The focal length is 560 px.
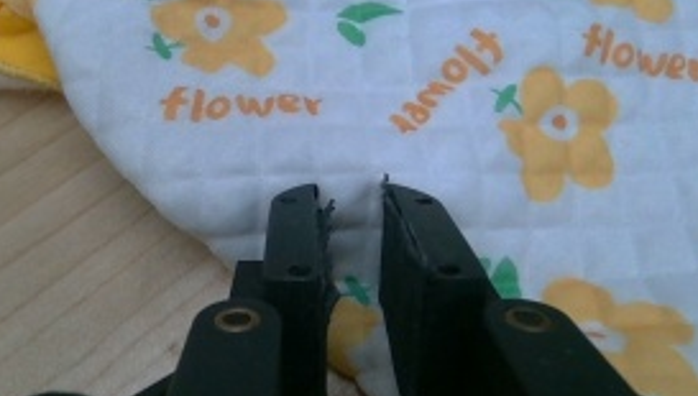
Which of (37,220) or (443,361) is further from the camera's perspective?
(37,220)

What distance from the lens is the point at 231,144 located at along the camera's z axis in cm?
9.3

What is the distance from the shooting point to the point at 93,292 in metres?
0.107

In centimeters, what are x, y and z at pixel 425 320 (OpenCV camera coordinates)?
(1.0, 1.6, 7.3)

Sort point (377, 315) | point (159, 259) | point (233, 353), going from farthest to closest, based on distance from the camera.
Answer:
1. point (159, 259)
2. point (377, 315)
3. point (233, 353)

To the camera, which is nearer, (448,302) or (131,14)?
(448,302)

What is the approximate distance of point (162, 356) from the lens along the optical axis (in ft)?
0.339

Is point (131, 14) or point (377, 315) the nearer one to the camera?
point (377, 315)

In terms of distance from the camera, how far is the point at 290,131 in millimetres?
98

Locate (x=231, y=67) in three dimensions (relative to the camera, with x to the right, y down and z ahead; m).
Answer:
(-0.025, -0.028, 0.115)

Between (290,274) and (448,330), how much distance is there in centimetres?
2.2

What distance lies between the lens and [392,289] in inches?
3.35

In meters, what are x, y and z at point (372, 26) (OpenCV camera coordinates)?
(0.005, -0.039, 0.126)

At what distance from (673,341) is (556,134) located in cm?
4.6

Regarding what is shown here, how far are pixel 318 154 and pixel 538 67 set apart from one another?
0.195 feet

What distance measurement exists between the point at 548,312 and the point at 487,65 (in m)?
0.069

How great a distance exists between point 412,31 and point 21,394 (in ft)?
0.359

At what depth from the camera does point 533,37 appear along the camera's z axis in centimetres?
12.9

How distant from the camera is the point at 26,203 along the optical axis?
0.370ft

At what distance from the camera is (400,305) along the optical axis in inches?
3.20

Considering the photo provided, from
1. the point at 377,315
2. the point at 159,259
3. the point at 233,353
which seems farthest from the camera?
the point at 159,259

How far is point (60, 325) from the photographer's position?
103mm

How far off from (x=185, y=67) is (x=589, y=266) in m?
0.086
